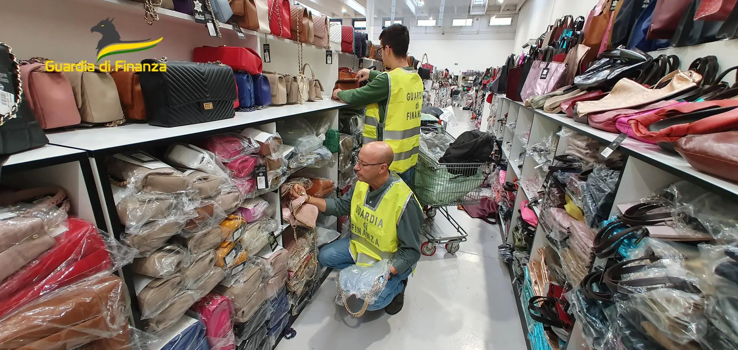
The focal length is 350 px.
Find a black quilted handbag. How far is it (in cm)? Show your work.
Location: (188, 93)
Endpoints: (143, 94), (235, 92)
Span in pixels = √((235 − 143)² + (94 − 92)²) = 92 px
Physical span ≈ 28.5 cm
Distance from the camera = focal length × physical span / span in pixels = 350 × 28.5 / 92 = 108.4 cm
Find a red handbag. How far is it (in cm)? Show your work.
Location: (230, 57)
Endpoints: (193, 51), (261, 63)
Span in pixels = √((261 − 193)² + (63 − 51)²) = 69 px
Physical span ≈ 28.5 cm
Distance from the camera = focal length × physical span / span in pixels = 350 × 28.5 / 69 = 144.6 cm
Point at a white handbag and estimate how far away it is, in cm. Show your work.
Location: (195, 159)
Endpoints: (167, 150), (227, 172)
Span in pixels = √((227 − 167)² + (172 − 150)²) = 64 px
Physical span ≈ 19.0 cm
Distance from the camera = focal length × physical span / span in pixels = 350 × 19.0 / 64 = 103.9 cm
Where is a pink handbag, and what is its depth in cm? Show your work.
Location: (49, 97)
Endpoints: (26, 64), (69, 125)
Span in pixels = √((69 − 26)² + (125 − 64)²) = 75 px
Physical span ≈ 19.2 cm
Distance from the camera = focal length × physical span / span in pixels = 350 × 19.2 / 75 = 89.6 cm
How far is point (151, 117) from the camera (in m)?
1.084
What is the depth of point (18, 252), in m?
0.673
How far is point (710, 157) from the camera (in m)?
0.745
